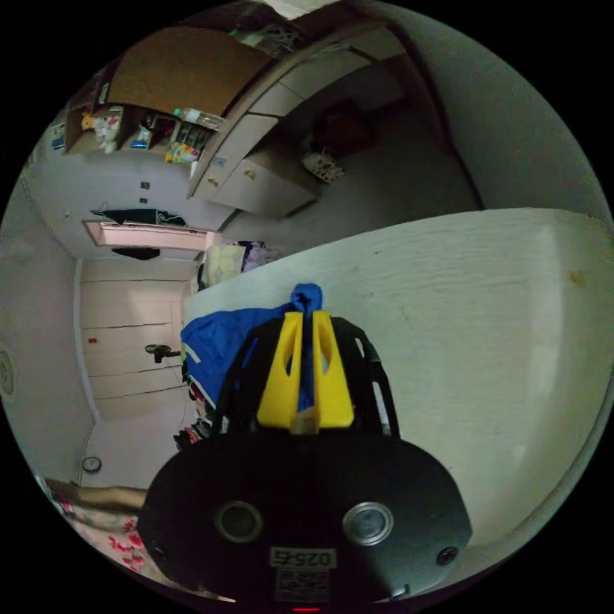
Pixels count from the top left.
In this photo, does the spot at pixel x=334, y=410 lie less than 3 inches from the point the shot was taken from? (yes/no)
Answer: yes
